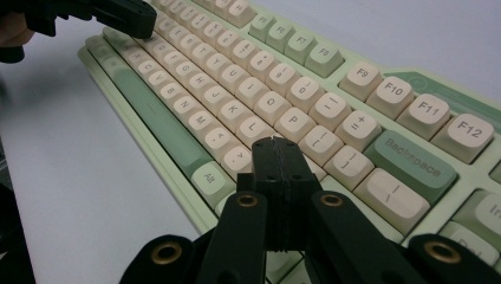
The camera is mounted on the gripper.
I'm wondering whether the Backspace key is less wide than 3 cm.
yep
